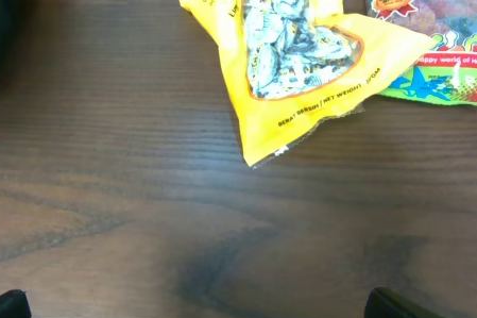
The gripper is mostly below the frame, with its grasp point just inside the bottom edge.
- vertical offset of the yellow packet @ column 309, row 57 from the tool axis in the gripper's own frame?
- 5.9 cm up
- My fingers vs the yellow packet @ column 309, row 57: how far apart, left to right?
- 6.3 cm right
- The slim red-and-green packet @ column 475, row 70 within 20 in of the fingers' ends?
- yes
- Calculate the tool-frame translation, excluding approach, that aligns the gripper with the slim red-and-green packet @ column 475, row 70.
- 16.5 cm right; 5.2 cm up
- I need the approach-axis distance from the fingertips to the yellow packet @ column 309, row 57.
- 12.8 cm
